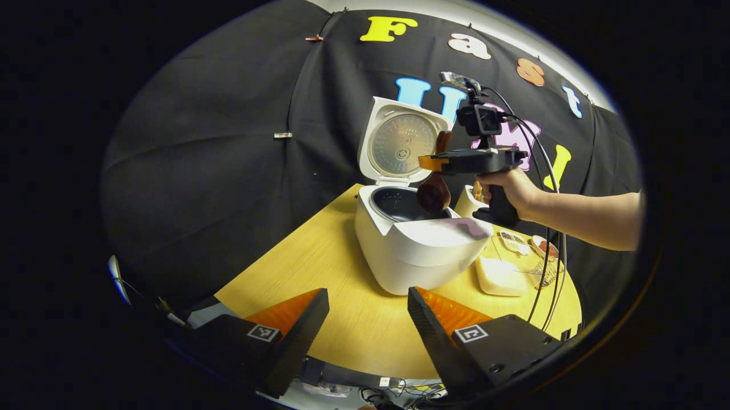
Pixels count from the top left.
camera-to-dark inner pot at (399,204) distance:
54 centimetres
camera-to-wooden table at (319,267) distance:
38 centimetres
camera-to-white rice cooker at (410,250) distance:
26 centimetres
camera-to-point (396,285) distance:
31 centimetres
